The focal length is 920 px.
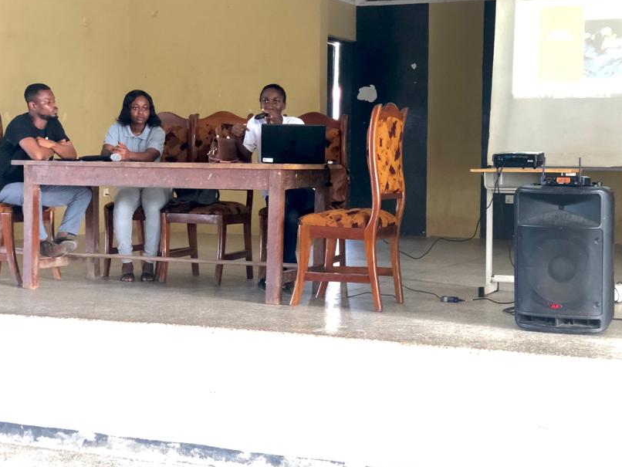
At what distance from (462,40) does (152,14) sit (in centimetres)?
308

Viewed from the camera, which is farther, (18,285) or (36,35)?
(36,35)

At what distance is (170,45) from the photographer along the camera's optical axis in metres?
8.48

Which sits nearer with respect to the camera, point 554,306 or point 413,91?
point 554,306

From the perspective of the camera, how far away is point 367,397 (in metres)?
3.34

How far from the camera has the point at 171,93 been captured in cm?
852

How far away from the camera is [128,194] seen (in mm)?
4953

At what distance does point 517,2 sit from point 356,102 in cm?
412

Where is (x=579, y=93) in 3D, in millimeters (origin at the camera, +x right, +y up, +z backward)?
(1603, 835, -5489)

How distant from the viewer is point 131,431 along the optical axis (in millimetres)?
3673

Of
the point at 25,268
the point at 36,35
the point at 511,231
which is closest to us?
the point at 25,268

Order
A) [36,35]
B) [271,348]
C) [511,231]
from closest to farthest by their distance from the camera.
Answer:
[271,348] < [36,35] < [511,231]

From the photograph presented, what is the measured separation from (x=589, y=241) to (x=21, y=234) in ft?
14.5

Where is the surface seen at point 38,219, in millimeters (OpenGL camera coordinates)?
(-1344, 69, -4561)

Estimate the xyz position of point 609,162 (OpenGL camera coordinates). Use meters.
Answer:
(1.77, 0.42, -5.45)

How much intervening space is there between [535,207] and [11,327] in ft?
7.10

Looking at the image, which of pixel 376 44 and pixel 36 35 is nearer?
pixel 36 35

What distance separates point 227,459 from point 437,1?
267 inches

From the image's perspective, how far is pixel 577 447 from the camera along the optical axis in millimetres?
3095

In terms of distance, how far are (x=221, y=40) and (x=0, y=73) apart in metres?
2.02

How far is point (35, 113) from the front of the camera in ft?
16.2

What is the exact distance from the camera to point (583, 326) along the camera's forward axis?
3461mm

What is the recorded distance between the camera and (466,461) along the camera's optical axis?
3.22 metres
